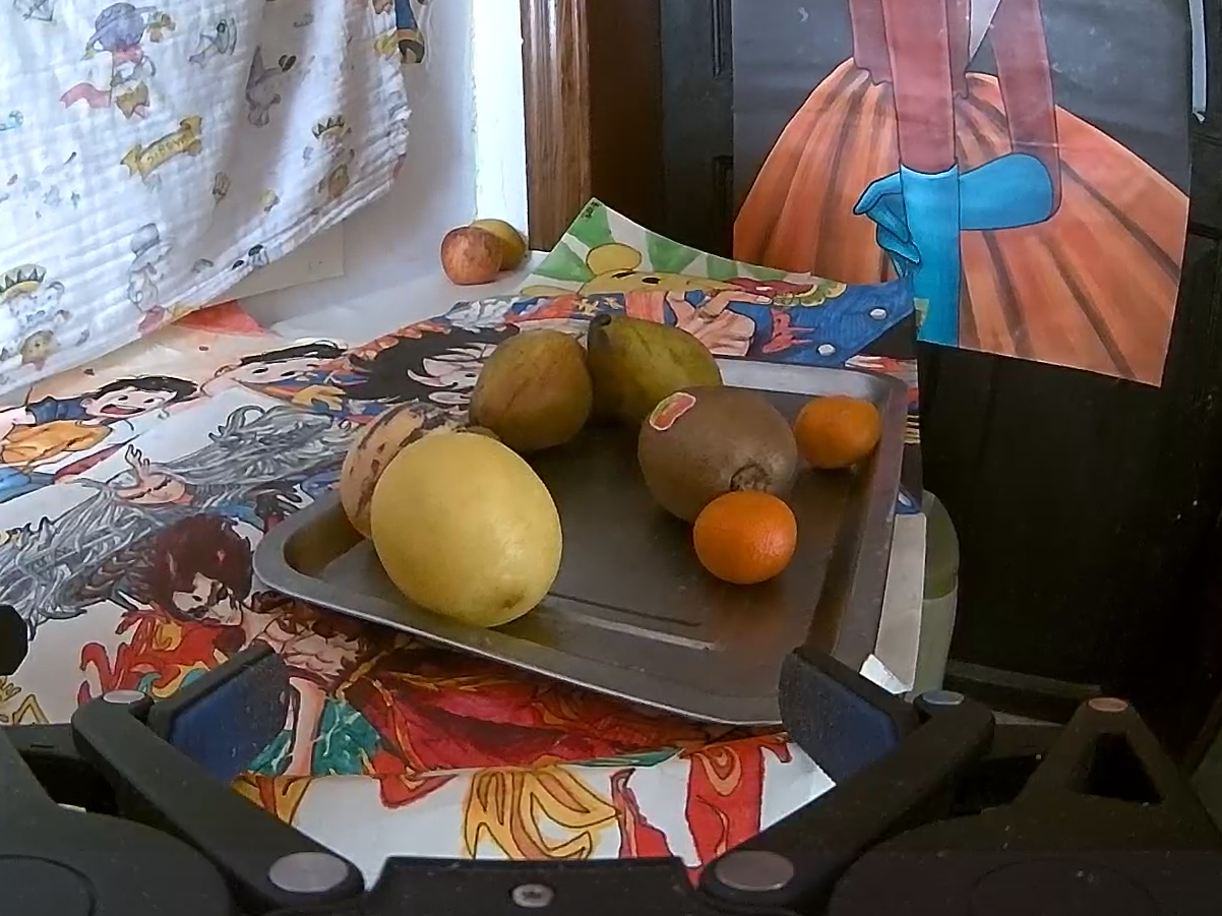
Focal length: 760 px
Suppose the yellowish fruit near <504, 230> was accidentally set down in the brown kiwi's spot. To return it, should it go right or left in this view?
Left.

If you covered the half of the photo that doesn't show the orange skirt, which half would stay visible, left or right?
Right.

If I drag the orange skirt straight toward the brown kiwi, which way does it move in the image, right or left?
Left.

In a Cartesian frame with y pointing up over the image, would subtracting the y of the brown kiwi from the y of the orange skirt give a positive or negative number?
Positive.

